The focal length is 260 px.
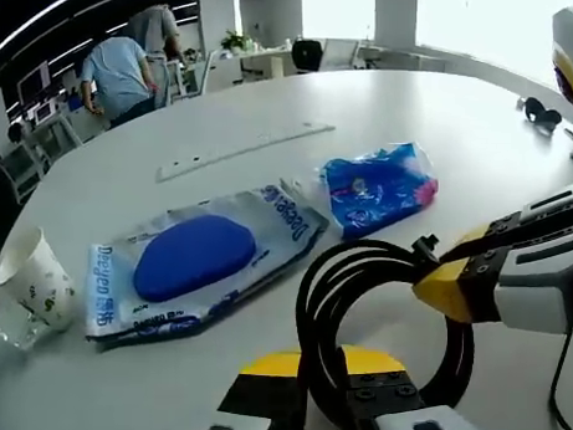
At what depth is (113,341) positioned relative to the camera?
160 mm

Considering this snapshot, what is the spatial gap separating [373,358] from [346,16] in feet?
12.995

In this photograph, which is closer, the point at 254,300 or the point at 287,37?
the point at 254,300

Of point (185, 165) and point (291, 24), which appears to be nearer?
point (185, 165)

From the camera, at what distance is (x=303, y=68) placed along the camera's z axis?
2.159 m

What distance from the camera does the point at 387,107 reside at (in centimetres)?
51.9

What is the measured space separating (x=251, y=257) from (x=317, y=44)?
2.335 m

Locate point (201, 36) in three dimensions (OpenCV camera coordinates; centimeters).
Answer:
(-182.1, -368.1, 431.5)

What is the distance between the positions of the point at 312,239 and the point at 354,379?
12.9 cm

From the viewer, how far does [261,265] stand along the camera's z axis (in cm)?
19.3

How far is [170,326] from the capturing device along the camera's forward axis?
0.161 metres

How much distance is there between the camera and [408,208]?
0.779 ft

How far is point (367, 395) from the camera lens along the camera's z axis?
0.215 ft

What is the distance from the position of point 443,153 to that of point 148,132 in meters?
0.629

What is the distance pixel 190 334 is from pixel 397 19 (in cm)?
322.4

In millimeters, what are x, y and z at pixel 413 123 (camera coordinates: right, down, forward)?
(237, -180, 442)

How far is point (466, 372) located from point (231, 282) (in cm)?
16.7

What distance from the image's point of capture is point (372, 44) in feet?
8.594

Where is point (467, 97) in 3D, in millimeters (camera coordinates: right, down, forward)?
(603, -424, 680)

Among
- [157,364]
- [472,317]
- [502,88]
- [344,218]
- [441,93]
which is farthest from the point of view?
[502,88]

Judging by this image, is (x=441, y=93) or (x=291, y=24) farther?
(x=291, y=24)

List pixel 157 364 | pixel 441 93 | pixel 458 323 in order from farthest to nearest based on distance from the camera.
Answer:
pixel 441 93
pixel 157 364
pixel 458 323

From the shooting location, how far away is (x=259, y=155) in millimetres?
366
